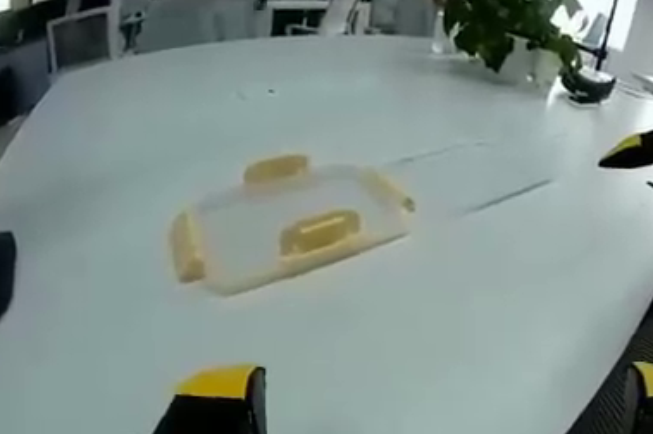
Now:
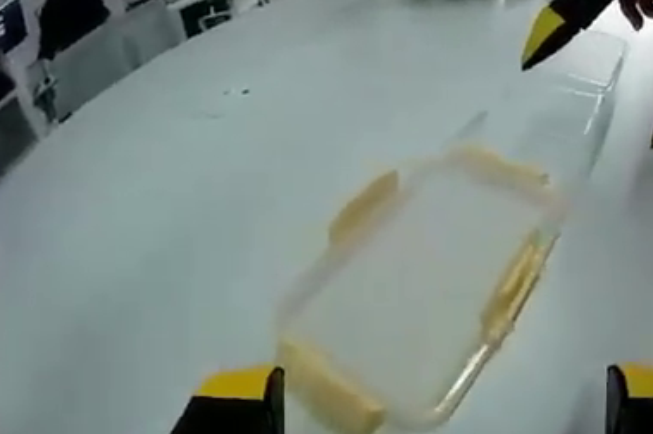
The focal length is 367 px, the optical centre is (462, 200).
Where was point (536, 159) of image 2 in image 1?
[424, 194]
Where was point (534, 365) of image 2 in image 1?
[304, 296]
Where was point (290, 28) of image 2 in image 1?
[337, 59]
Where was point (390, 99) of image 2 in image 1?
[359, 128]
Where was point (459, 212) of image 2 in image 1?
[337, 202]
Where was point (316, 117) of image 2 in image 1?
[302, 123]
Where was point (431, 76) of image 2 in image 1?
[402, 124]
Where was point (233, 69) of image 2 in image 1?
[276, 73]
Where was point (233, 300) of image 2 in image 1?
[180, 193]
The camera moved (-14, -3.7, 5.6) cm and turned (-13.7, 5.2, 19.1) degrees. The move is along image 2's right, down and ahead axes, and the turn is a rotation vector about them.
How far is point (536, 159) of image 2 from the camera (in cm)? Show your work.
In image 1: (424, 194)
Lens distortion: small
Corrected for the turn = (424, 194) rotated by (13.7, -5.2, -19.1) degrees = (374, 124)
Shift in x = 374 − 536 = -162 px
Pixels from centre = 374 − 462 = -88 px
Depth = (focal length × move right − pixels from centre × move ahead) ÷ shift = (367 × (-14) − (-88) × 5.6) ÷ (-162) = (-5138 − (-492.8)) ÷ (-162) = -4645.2 ÷ (-162) = 28.7 cm
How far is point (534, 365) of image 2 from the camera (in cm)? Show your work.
In image 1: (304, 296)
Lens distortion: too large to triangulate
Depth ≈ 16.4 cm
